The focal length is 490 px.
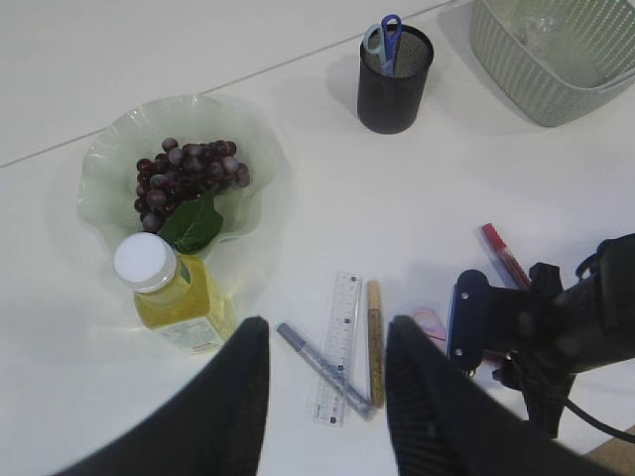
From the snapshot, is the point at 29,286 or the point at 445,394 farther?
the point at 29,286

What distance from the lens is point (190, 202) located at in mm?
498

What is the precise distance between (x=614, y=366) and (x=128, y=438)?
551mm

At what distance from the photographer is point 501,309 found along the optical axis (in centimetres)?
38.6

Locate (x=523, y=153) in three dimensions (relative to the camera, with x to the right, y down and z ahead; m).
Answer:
(0.253, -0.085, 0.607)

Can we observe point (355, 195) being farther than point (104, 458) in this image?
Yes

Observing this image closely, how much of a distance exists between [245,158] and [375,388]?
0.30 m

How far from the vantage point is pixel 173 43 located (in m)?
0.70

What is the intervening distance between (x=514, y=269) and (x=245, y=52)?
45.9 cm

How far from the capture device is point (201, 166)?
529mm

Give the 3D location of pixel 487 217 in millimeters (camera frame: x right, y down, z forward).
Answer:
(198, -5, 572)

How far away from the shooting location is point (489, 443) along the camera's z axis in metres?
0.07

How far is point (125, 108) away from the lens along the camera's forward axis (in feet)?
2.16

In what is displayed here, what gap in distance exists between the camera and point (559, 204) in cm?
57.6

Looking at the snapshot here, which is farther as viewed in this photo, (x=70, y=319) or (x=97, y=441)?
(x=70, y=319)

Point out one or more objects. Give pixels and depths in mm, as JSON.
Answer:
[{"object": "ruler", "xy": [337, 347], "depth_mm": 513}, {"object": "silver glue pen", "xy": [317, 358], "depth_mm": 504}]

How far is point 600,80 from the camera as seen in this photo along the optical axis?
63.7cm

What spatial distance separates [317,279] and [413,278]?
0.352 feet
